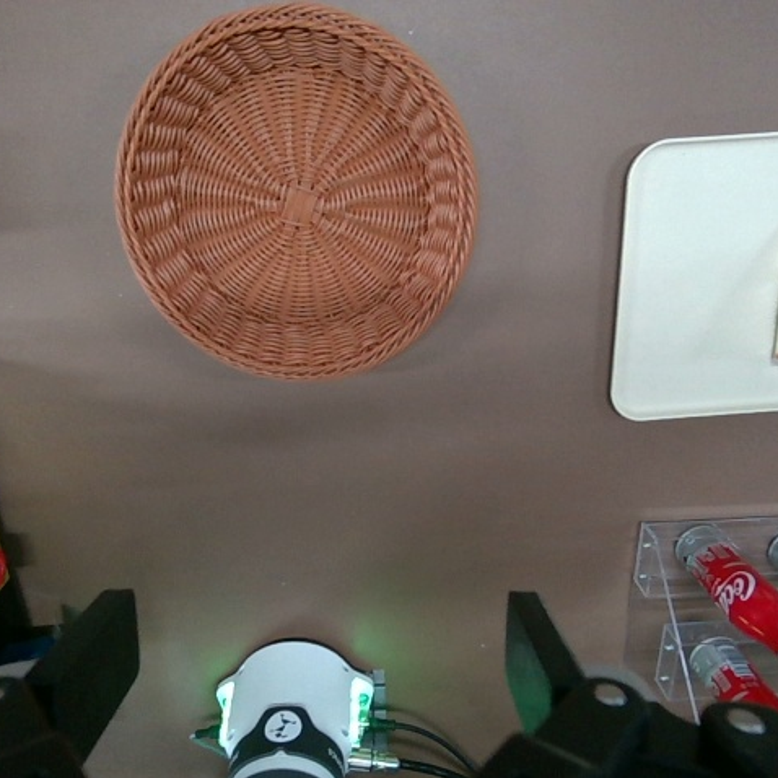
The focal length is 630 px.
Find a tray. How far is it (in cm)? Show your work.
Pixel: (715, 202)
Opposite edges: (751, 135), (751, 412)
Size in the image = 412 − 135 = 277 px
Actual size ≈ 26.9 cm
Depth = focal length × actual size ÷ size in the image = 630 × 26.9 ÷ 277 = 61.2 cm
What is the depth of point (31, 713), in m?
0.101
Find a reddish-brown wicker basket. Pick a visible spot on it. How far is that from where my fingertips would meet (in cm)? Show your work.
Where the fingertips would meet: pixel (327, 601), depth ≈ 16.3 cm
Reddish-brown wicker basket: pixel (298, 187), depth ≈ 54.6 cm
Forward = object depth − fingertip depth = 54.6 − 16.3 = 38.3 cm
Right of the fingertips ≈ -5.3 cm
Down from the fingertips ≈ -23.5 cm
Straight-line distance = √(forward² + right² + down²) = √(38.3² + (-5.3)² + (-23.5)²) = 45.2 cm
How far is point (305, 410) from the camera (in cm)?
63.8
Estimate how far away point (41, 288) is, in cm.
58.5
